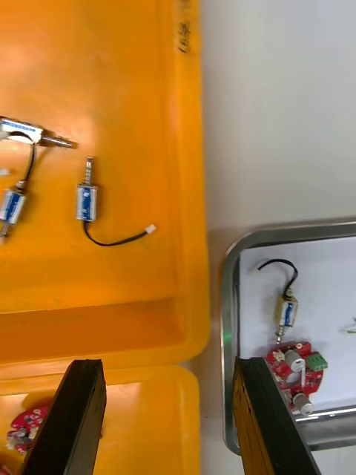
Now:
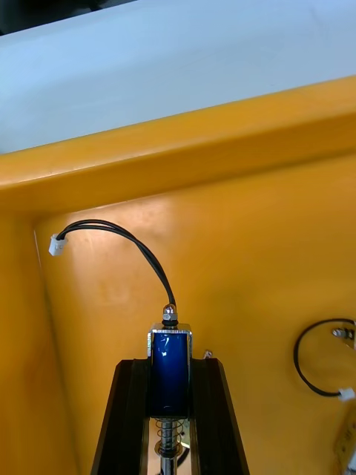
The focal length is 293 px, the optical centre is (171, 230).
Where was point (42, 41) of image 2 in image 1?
out of view
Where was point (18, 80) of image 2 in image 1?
out of view
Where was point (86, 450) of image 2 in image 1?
out of view
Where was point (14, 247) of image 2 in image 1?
out of view
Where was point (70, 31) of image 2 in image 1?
out of view
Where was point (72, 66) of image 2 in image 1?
out of view
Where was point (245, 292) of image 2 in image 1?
out of view
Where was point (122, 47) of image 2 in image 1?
out of view
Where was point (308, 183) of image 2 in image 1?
out of view
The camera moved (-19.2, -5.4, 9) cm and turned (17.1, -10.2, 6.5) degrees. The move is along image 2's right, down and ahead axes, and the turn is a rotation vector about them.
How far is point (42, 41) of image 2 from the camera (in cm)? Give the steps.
Match in image 1: out of view, so can't triangulate
Depth ≈ 19.8 cm
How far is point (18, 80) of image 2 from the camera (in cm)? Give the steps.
Match in image 1: out of view, so can't triangulate
Depth ≈ 19.9 cm
